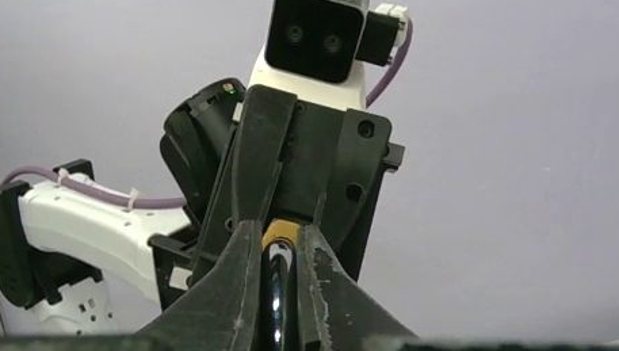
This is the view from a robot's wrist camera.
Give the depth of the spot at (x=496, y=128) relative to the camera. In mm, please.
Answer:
Looks like 856 mm.
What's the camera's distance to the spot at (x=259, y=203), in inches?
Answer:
The camera is 8.5 in from the spot at (x=259, y=203).
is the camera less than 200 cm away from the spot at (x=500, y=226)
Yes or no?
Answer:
Yes
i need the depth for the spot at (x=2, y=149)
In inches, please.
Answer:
Roughly 30.2 in.
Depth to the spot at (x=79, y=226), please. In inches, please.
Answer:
Depth: 18.1 in.
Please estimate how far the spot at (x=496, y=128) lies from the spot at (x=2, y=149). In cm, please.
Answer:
Around 68.9 cm, point to point.
